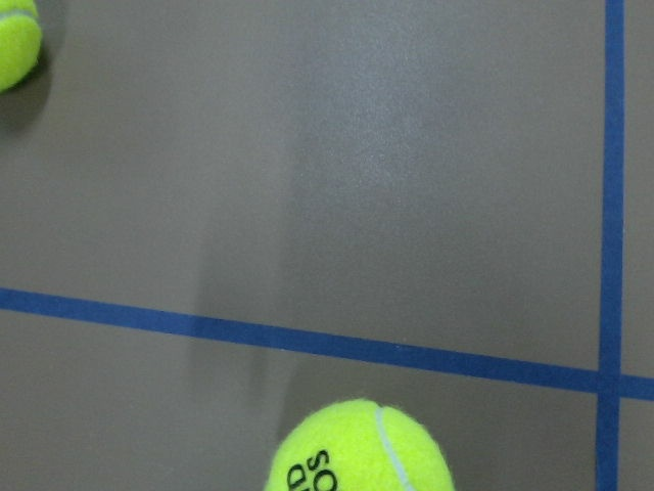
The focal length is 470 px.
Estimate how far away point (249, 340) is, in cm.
22.2
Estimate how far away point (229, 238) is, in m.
0.232
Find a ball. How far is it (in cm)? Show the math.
Location: (355, 445)
Edges: (281, 444), (436, 444)
Size in the image = 436 - 281 = 155 px
Physical size ≈ 5.7 cm
Depth = focal length × physical size / size in the image = 470 × 5.7 / 155 = 17.3 cm
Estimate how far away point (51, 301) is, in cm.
22.7
